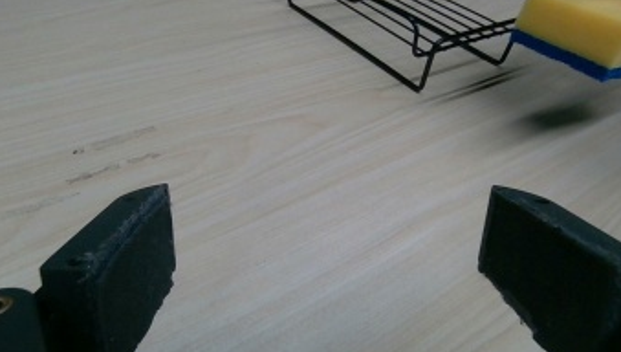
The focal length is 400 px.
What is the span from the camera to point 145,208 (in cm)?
8.6

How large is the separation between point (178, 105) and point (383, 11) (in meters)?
0.266

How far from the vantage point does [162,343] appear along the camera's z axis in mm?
161

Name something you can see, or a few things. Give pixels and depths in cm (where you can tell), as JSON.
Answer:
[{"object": "rack", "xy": [403, 17]}, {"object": "sponge", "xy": [596, 26], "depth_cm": 22.8}]

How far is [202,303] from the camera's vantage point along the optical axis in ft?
0.576

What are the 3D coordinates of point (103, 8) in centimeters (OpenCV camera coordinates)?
(-20.3, -16.5, 38.2)

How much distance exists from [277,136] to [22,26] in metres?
0.267

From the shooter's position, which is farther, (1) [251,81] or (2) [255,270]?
(1) [251,81]

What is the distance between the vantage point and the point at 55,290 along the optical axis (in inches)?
2.50

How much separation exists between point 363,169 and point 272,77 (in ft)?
0.390

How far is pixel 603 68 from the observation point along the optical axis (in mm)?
229

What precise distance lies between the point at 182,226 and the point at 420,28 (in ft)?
1.080

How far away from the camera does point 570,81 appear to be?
363 mm

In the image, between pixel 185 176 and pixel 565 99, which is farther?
pixel 565 99

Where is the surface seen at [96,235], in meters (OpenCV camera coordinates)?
(-0.041, 0.011, 0.073)

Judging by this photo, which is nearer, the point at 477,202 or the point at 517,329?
the point at 517,329

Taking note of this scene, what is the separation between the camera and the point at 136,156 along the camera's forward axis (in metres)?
0.239

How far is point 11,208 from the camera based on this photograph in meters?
0.202
